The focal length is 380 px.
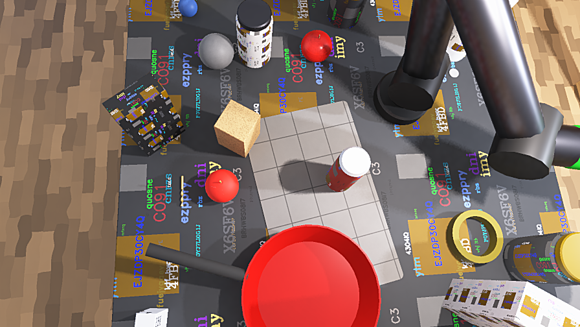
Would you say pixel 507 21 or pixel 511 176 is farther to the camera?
pixel 511 176

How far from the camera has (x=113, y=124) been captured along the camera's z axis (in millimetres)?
1409

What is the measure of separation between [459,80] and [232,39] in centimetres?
50.9

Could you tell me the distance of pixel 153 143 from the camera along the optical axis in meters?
0.703

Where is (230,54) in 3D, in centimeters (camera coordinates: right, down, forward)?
(-11.8, -21.7, 75.5)

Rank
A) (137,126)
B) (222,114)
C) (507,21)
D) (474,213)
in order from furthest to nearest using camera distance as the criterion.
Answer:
1. (474,213)
2. (222,114)
3. (137,126)
4. (507,21)

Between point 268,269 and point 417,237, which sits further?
point 417,237

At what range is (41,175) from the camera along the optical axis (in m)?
1.336

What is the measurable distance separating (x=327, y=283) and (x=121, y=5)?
142.6cm

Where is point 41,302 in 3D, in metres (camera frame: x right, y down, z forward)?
(-0.805, 0.447, 1.228)

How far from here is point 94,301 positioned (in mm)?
1242

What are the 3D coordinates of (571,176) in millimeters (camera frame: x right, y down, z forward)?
(1125, 53, 1515)

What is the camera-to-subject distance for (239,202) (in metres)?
0.726

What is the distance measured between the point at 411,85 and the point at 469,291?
0.366 metres

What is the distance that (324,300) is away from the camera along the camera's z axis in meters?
0.686

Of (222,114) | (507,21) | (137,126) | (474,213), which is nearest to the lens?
(507,21)

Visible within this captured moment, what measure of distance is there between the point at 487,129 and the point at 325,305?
1.656 feet

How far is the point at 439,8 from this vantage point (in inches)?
20.31

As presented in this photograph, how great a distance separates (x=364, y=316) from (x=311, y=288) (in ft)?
0.337

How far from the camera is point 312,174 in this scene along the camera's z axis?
752 millimetres

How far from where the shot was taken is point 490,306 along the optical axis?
1.868 feet

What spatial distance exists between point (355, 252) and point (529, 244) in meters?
0.312

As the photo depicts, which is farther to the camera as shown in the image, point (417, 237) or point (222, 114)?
point (417, 237)
